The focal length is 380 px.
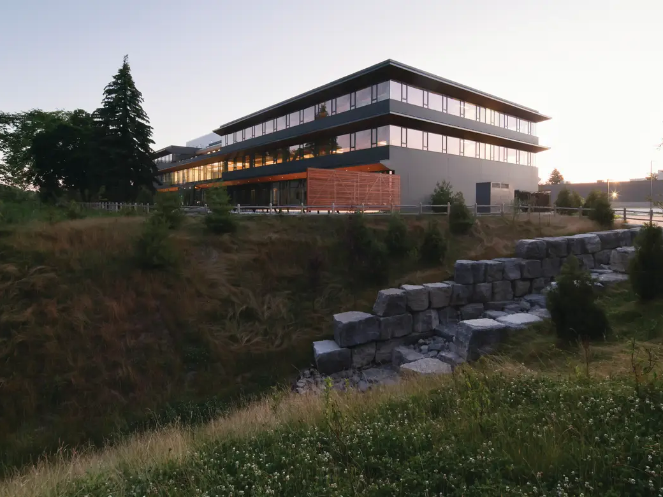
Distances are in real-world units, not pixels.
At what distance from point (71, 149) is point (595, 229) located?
137ft

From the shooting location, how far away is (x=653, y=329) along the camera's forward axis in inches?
328

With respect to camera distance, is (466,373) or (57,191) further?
(57,191)

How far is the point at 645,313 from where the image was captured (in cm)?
948

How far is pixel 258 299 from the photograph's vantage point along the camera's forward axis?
1397cm

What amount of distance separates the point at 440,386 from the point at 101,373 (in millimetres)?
8947

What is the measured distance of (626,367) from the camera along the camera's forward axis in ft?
19.8

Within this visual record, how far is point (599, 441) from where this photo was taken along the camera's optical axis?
4008 millimetres

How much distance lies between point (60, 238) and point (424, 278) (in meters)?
13.8

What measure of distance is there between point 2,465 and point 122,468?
5.19 metres

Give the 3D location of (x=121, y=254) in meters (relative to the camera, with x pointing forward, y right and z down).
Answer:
(13.47, -7.56, 0.21)

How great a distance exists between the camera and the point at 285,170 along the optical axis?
38716 millimetres

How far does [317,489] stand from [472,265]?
12.2 m

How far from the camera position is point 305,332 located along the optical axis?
43.6 feet

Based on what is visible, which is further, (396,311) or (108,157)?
(108,157)

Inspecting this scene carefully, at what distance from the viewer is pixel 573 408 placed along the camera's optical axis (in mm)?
4720

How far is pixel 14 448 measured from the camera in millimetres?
8119

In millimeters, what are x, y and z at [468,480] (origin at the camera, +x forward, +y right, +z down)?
(3723, 1352, 2289)

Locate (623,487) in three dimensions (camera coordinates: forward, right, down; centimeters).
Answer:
(337, 261, 213)

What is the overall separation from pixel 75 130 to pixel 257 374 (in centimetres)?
3506

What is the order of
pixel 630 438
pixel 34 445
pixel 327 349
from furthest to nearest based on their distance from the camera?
1. pixel 327 349
2. pixel 34 445
3. pixel 630 438

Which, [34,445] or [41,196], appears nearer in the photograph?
[34,445]

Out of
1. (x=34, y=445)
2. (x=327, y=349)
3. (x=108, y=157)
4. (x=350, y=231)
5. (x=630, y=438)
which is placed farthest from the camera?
(x=108, y=157)
